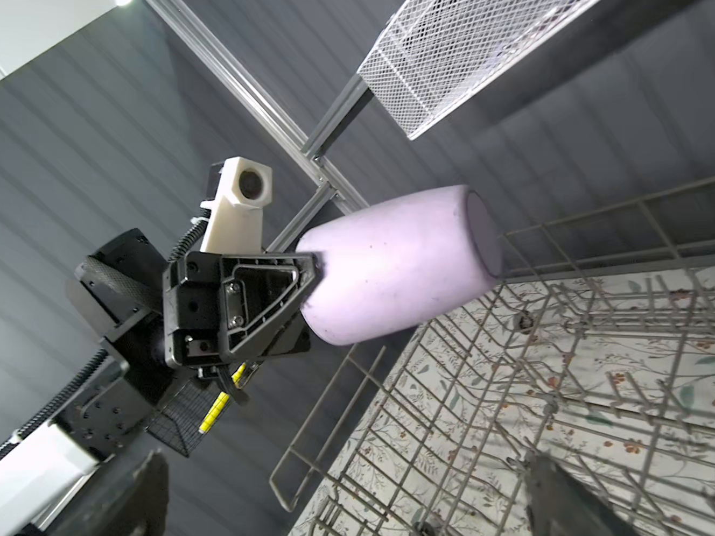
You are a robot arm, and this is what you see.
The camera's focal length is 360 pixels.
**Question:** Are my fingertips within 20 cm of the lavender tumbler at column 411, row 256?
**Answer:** Yes

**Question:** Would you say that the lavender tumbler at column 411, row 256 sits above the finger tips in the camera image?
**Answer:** Yes

